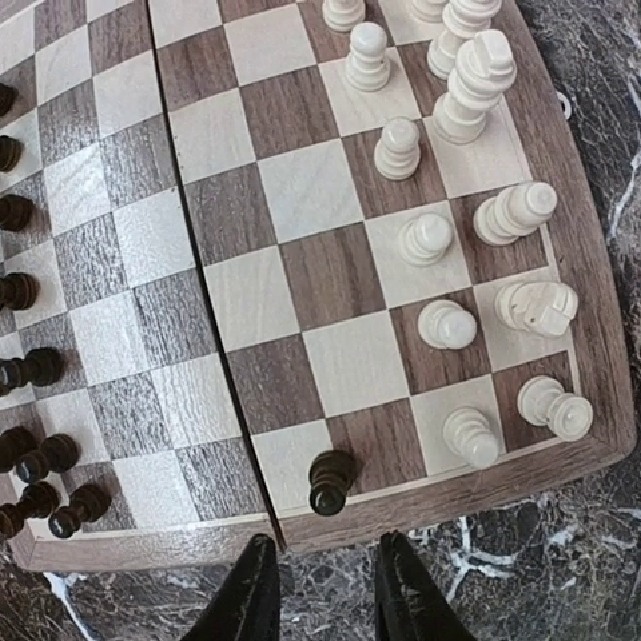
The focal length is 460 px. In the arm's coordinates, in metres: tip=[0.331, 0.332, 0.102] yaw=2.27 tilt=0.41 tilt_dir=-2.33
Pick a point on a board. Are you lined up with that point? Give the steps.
Board: at (233, 301)
Going straight down, the gripper lands at: (333, 488)
Offset right in the image ≈ -0.035 m
Offset up in the image ≈ 0.057 m
Image right, in the arm's axes = (cos(yaw), sin(yaw)) = (cos(2.27), sin(2.27)) = (-0.644, 0.765)
Image up, in the arm's axes = (-sin(yaw), cos(yaw)) = (-0.765, -0.644)
Move = offset right * image right + offset up * image up = -0.035 * (-0.644, 0.765) + 0.057 * (-0.765, -0.644) = (-0.021, -0.063) m
New position = tip + move = (0.331, 0.332) + (-0.021, -0.063) = (0.310, 0.269) m
Length of the move = sqrt((-0.021)^2 + (-0.063)^2) = 0.066 m
Lined up (within 0.02 m)? 0.066 >= 0.02, so no
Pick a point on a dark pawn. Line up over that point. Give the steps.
Dark pawn: at (90, 501)
Going straight down, the gripper lands at: (333, 488)
Offset right in the image ≈ -0.098 m
Offset up in the image ≈ -0.021 m
Image right, in the arm's axes = (cos(yaw), sin(yaw)) = (cos(2.27), sin(2.27)) = (-0.644, 0.765)
Image up, in the arm's axes = (-sin(yaw), cos(yaw)) = (-0.765, -0.644)
Move = offset right * image right + offset up * image up = -0.098 * (-0.644, 0.765) + (-0.021) * (-0.765, -0.644) = (0.079, -0.061) m
New position = tip + move = (0.331, 0.332) + (0.079, -0.061) = (0.410, 0.271) m
Length of the move = sqrt(0.079^2 + (-0.061)^2) = 0.100 m
Lined up to begin with (within 0.02 m)? 0.100 >= 0.02, so no
